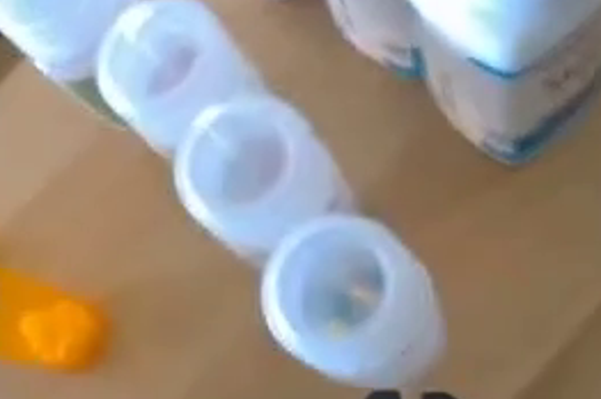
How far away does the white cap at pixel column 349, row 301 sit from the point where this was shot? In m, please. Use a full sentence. From where the picture was taken, the white cap at pixel column 349, row 301 is about 0.157 m away.
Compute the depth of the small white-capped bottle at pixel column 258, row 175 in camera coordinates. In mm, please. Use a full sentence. The small white-capped bottle at pixel column 258, row 175 appears at a camera distance of 159 mm.
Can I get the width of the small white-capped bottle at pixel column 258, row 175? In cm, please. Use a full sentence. The true width of the small white-capped bottle at pixel column 258, row 175 is 3.1 cm.
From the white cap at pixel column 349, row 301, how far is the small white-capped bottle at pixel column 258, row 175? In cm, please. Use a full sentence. distance from the white cap at pixel column 349, row 301 to the small white-capped bottle at pixel column 258, row 175 is roughly 3.3 cm
